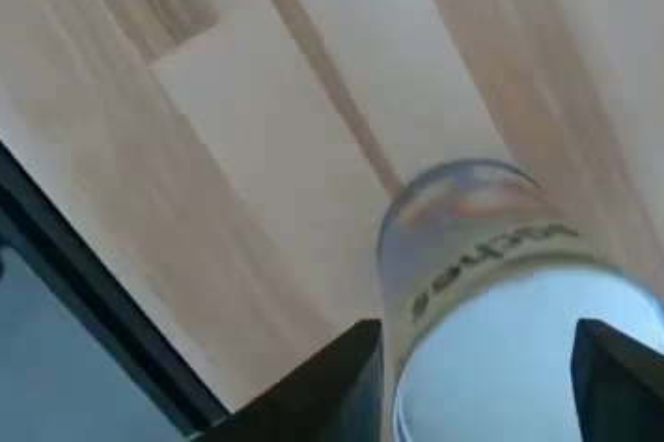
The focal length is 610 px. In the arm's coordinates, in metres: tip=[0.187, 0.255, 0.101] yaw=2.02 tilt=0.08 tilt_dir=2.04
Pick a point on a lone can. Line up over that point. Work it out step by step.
Lone can: at (511, 349)
Spot straight below the gripper: (472, 317)
Offset right in the image ≈ 0.008 m
Offset up in the image ≈ -0.007 m
Image right, in the arm's axes = (cos(yaw), sin(yaw)) = (cos(2.02), sin(2.02)) = (-0.434, 0.901)
Image up, in the arm's axes = (-sin(yaw), cos(yaw)) = (-0.901, -0.434)
Move = offset right × image right + offset up × image up = 0.008 × (-0.434, 0.901) + (-0.007) × (-0.901, -0.434) = (0.003, 0.010) m
Goal = tip + move = (0.187, 0.255) + (0.003, 0.010) = (0.190, 0.265) m
Distance to move = √(0.003² + 0.010²) = 0.010 m
Lined up before moving (within 0.02 m)? 0.010 < 0.02, so yes
